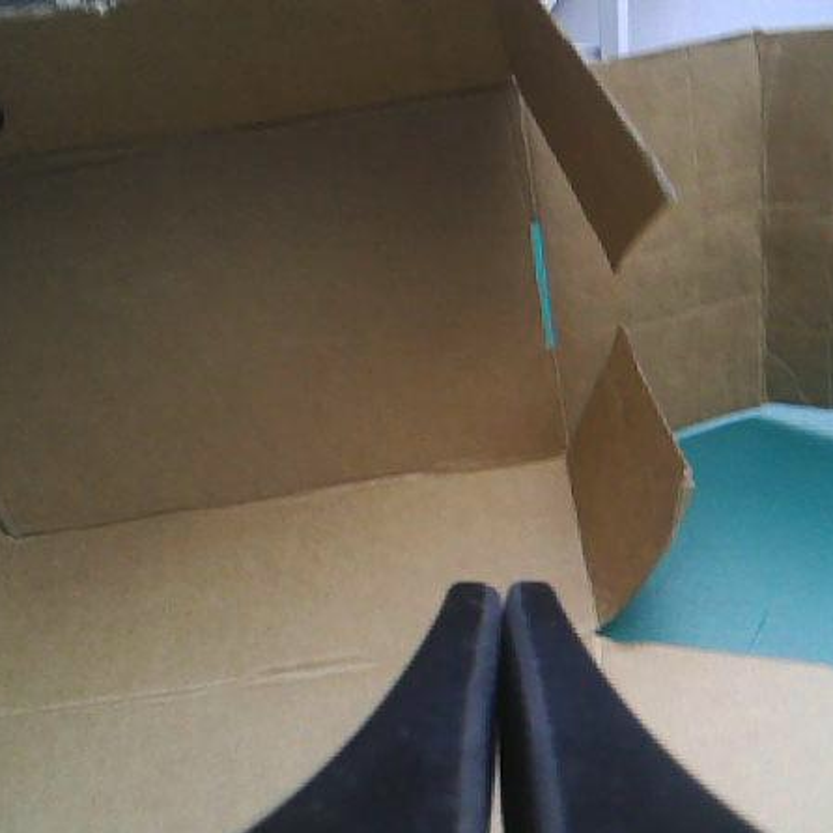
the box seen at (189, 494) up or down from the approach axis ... down
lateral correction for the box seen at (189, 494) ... left
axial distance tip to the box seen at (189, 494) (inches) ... 11.8
